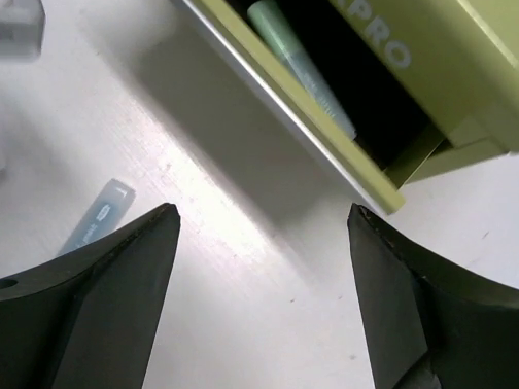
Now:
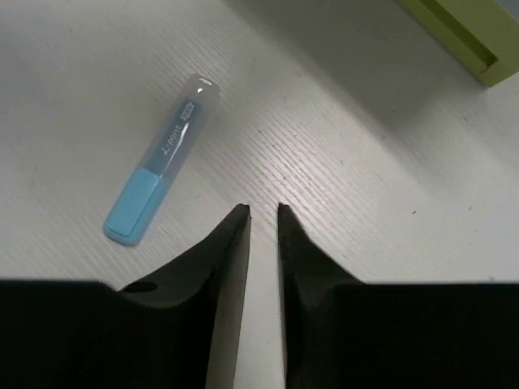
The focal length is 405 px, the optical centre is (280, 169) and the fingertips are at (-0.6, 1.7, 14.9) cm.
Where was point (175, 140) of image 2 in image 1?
[90, 237]
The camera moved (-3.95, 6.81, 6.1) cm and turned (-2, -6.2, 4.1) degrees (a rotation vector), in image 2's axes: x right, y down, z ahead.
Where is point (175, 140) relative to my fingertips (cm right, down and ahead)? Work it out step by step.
Match in image 1: (90, 237)
Lens distortion: small
Without the rotation = (90, 237) rotated by (2, 6.2, -4.1) degrees = (146, 231)
Shift in y = 231 - 140 = 91 px
Pixels from centre = 231 - 169 = 62 px
Depth = (focal length * move down - pixels from centre * move ahead) / shift = (405 * 6.81 - 62 * 6.1) / 91 = (2758.05 - 378.2) / 91 = 2379.85 / 91 = 26.2 cm
Right of the camera = (x - centre x) * depth / focal length = (175 - 280) * 26.2 / 405 = -6.8 cm
Down from the camera = (y - centre y) * depth / focal length = (140 - 169) * 26.2 / 405 = -1.9 cm
Offset = (right, down, depth) - fingertips = (-6.8, -1.9, 26.2) - (-0.6, 1.7, 14.9) = (-6.2, -3.6, 11.3) cm
Between the fingers? no
